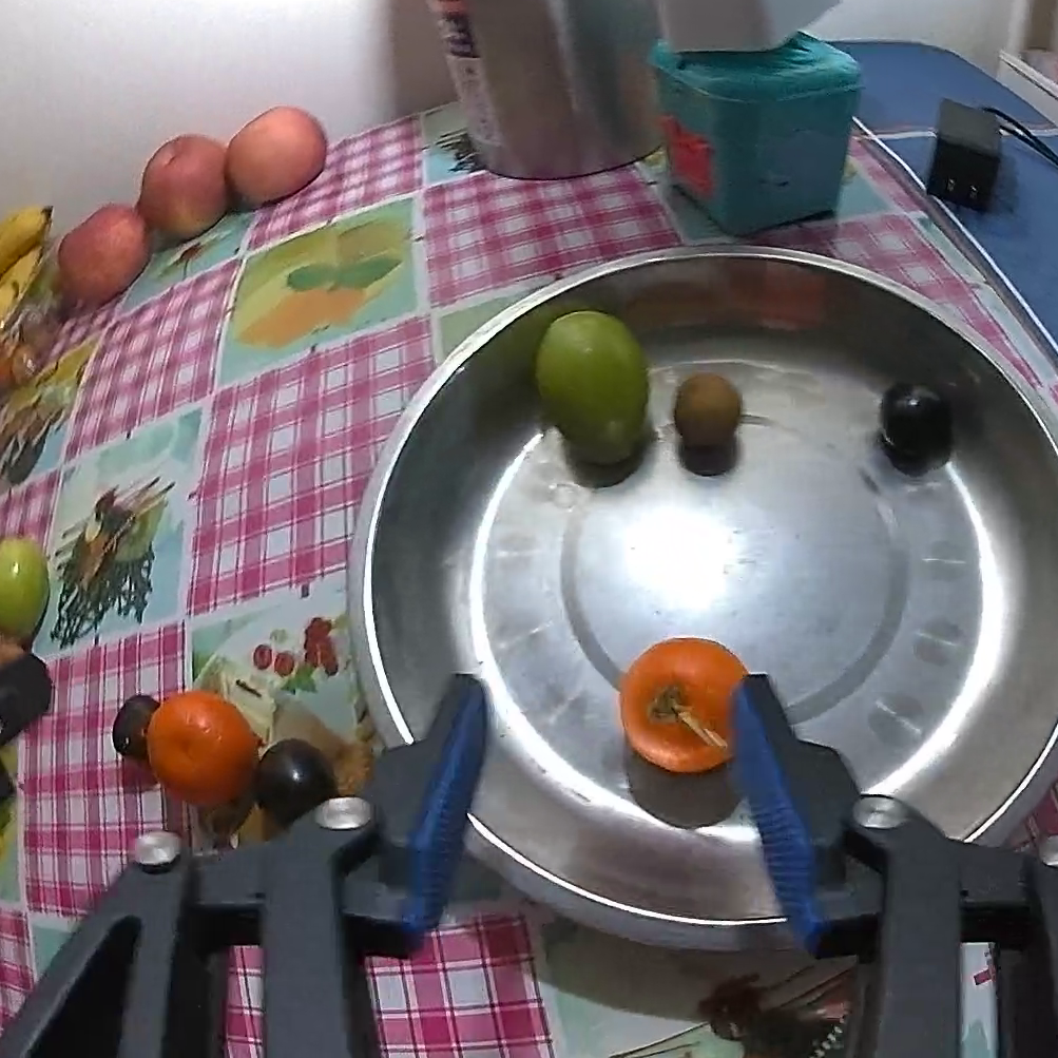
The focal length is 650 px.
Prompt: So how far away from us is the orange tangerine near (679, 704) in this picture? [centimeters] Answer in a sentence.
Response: The distance from the camera to the orange tangerine near (679, 704) is 16 centimeters.

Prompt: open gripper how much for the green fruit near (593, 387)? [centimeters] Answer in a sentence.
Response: From the image, the width of the green fruit near (593, 387) is estimated at 4 centimeters.

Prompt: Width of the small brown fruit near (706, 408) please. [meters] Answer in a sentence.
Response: The small brown fruit near (706, 408) is roughly 0.02 meters across.

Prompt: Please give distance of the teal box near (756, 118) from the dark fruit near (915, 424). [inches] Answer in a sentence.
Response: The teal box near (756, 118) and the dark fruit near (915, 424) sit about 6 inches from each other.

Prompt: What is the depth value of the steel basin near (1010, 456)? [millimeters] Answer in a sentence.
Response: In camera coordinates, the steel basin near (1010, 456) has a depth of 190 millimeters.

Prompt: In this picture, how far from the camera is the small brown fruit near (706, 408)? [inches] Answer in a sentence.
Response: The estimated depth of the small brown fruit near (706, 408) from the camera is 8 inches.

